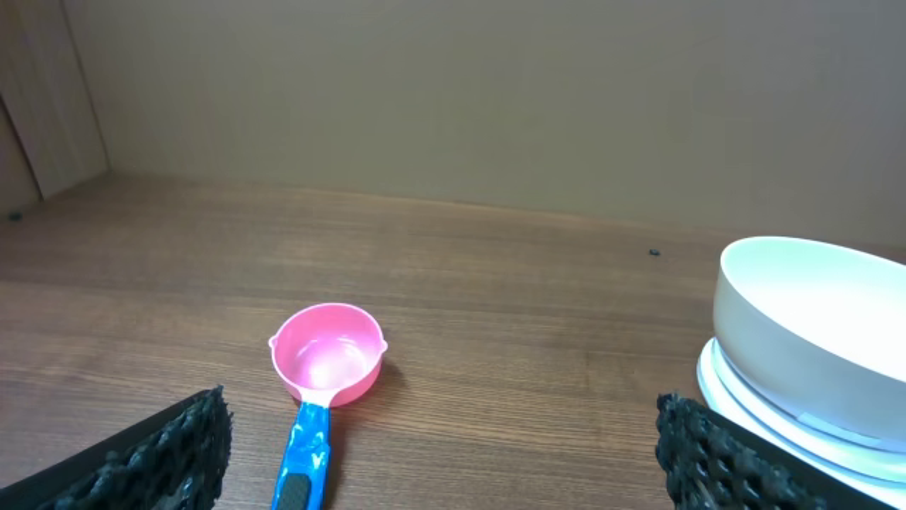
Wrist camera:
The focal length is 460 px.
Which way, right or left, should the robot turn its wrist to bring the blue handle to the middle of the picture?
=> left
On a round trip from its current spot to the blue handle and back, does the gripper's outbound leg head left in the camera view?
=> yes
